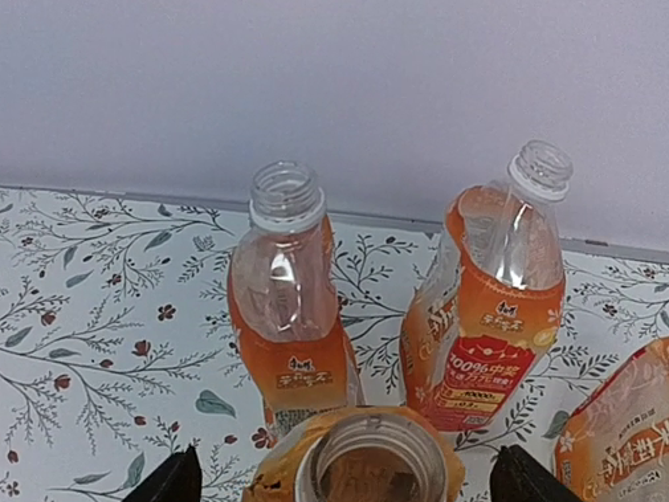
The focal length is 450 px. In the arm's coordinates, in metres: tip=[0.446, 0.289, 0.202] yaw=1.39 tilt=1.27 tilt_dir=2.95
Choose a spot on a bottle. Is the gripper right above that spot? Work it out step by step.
Bottle: pixel (294, 349)
Spot straight below the gripper: (345, 475)
Gap right in the image ~ -0.019 m
Gap up in the image ~ 0.070 m
Image right, in the arm's axes = (cos(yaw), sin(yaw)) = (cos(1.39), sin(1.39)) = (0.180, 0.984)
Image up, in the arm's axes = (-sin(yaw), cos(yaw)) = (-0.984, 0.180)
Move = gap right * image right + gap up * image up = -0.019 * (0.180, 0.984) + 0.070 * (-0.984, 0.180) = (-0.072, -0.006) m
Goal = tip + move = (0.446, 0.289) + (-0.072, -0.006) = (0.374, 0.283) m
Distance to move = sqrt((-0.072)**2 + (-0.006)**2) = 0.072 m
Lined up (within 0.02 m)? 0.072 >= 0.02, so no
